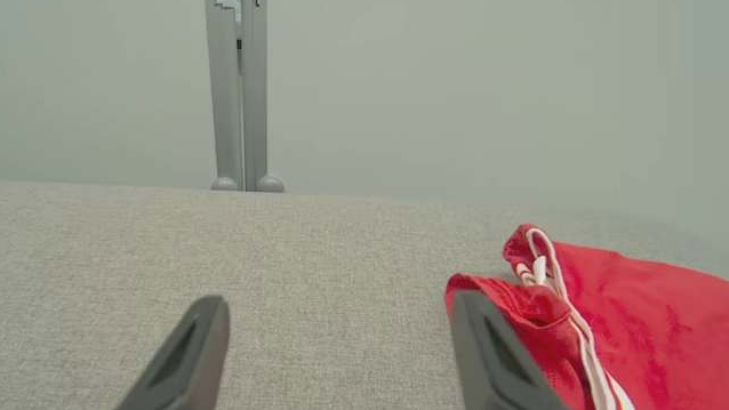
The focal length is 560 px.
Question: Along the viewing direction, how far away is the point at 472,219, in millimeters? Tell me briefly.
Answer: Seen from the camera, the point at 472,219 lies at a depth of 452 millimeters.

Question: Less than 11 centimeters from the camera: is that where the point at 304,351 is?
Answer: no

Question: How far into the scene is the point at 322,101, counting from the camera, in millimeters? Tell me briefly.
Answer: Relative to the camera, the point at 322,101 sits at a depth of 678 millimeters.

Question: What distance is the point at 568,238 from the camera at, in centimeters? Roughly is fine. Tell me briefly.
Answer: The depth of the point at 568,238 is 45 centimeters.

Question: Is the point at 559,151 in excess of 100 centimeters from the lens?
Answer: no

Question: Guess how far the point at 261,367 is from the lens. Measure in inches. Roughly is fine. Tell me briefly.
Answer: The z-distance from the camera to the point at 261,367 is 10 inches.

